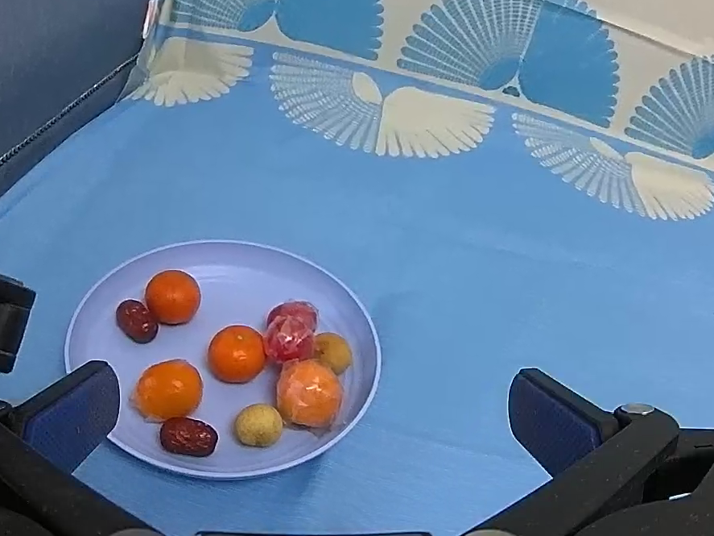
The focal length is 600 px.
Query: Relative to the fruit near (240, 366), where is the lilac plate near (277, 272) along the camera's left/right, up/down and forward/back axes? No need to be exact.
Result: Right: 2 cm / up: 5 cm / forward: 8 cm.
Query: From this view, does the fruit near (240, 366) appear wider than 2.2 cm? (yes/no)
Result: Yes.
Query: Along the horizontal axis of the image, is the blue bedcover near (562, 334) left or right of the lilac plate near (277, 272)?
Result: Right.
